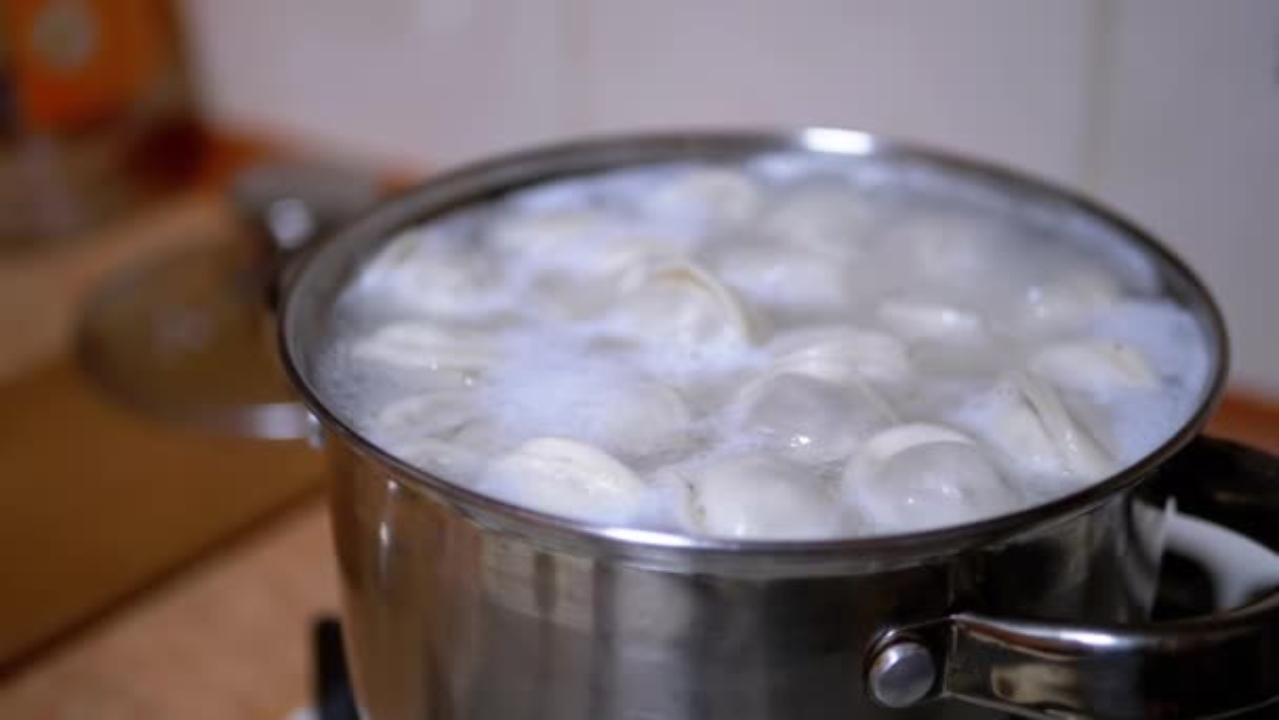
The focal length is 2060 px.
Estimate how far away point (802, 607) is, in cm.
37.9
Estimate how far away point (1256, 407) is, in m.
0.58
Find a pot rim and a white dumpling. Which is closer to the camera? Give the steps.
Pot rim: at (733, 144), depth ≈ 54.5 cm
White dumpling: at (924, 481), depth ≈ 40.2 cm
Depths: 40.2 < 54.5
Answer: white dumpling
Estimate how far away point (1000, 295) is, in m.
0.49
